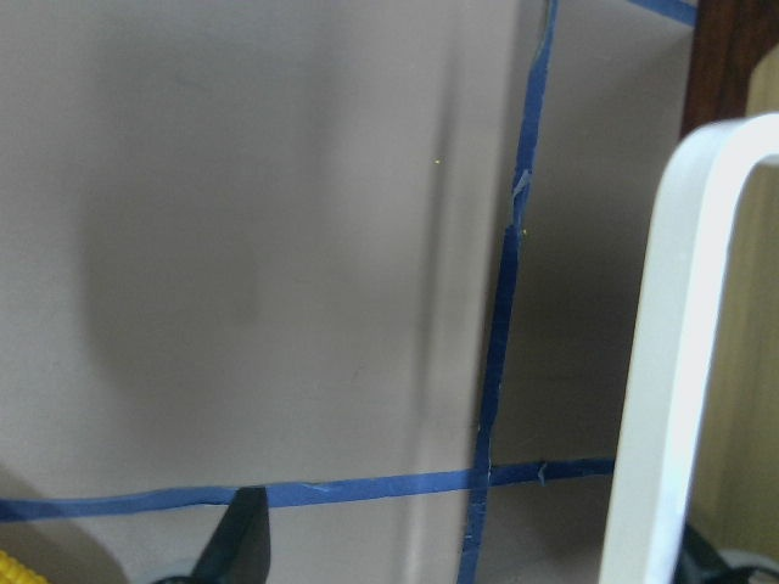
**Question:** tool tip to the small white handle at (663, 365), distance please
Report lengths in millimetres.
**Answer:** 78 mm

